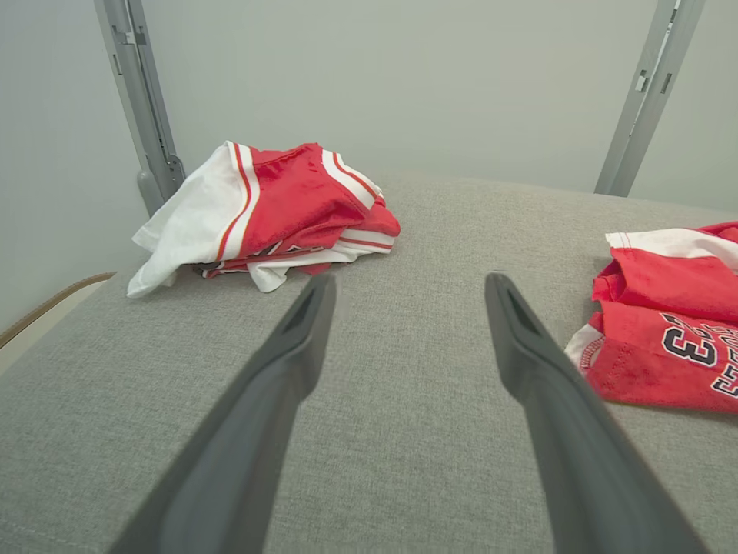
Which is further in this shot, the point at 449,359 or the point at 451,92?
the point at 451,92

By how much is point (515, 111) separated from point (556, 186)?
18.8 cm

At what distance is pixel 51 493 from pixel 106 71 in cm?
73.3

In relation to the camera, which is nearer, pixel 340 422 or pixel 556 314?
pixel 340 422

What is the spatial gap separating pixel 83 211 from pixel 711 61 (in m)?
1.127

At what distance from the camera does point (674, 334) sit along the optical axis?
21.2cm

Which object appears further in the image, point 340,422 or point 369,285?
point 369,285

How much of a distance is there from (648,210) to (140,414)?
53.9 centimetres

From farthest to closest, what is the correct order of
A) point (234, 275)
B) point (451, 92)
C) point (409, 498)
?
point (451, 92), point (234, 275), point (409, 498)

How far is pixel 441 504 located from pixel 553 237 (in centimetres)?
26.9

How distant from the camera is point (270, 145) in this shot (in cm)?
85.2

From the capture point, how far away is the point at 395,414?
0.706 feet

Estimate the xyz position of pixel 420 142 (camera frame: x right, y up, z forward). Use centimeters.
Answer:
(11.0, 28.5, 77.8)

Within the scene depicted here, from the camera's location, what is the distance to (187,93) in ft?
2.700

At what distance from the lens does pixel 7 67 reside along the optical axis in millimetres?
498

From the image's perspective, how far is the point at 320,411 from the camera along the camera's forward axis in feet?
0.715

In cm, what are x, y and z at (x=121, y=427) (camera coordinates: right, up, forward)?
(-13.7, -8.3, 21.6)

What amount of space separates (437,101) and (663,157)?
47.2 cm

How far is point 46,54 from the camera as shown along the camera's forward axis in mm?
550

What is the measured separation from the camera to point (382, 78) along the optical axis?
72.4 centimetres

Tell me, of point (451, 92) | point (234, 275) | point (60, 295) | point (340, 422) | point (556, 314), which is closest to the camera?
point (340, 422)

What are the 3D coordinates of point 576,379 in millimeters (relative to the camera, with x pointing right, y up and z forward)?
(40, -20, 69)

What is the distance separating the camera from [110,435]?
0.213 metres
